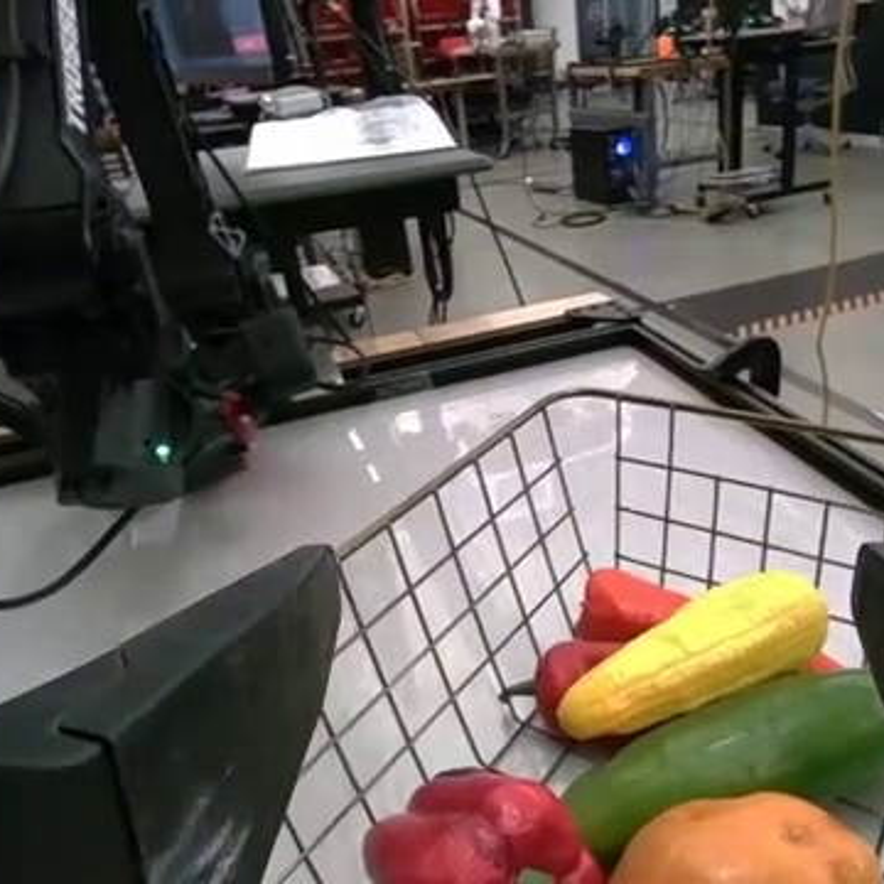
Question: Could a small leftward step, from the camera's view, help line the gripper up with the cucumber?
Answer: No.

Question: To keep a napkin apart from the yellow corn, which side of the photo, left or right, should it be placed on?
Answer: Left.

Question: From the middle of the image, which direction, left or right, should a sideways sweep go so that it reaches the border having never met the yellow corn?
Answer: Left.

Question: Panning which way, left or right, would be a mistake if you want the cucumber centred in the shot?
Answer: Left.

